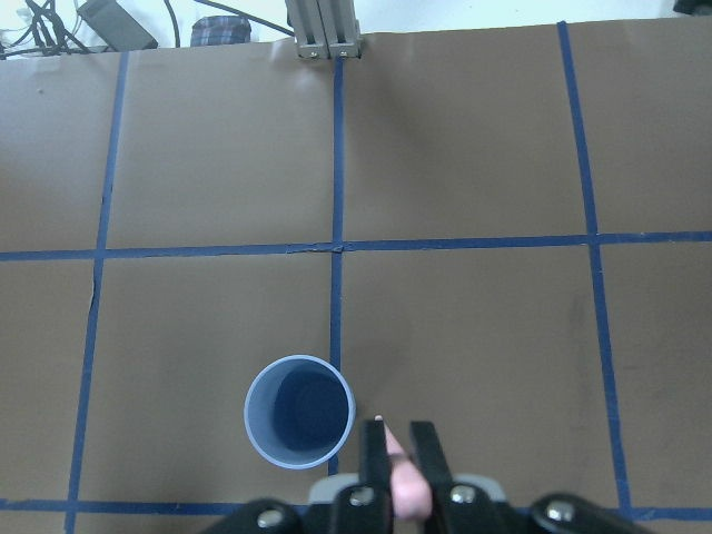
Input: How far from the camera would you say the spot at pixel x=314, y=399 is?
Output: 47.1 cm
Input: Camera distance of the spot at pixel x=194, y=159?
Output: 54.3 cm
Input: What's the depth of the spot at pixel x=553, y=107 in this frame?
Output: 52.0 cm
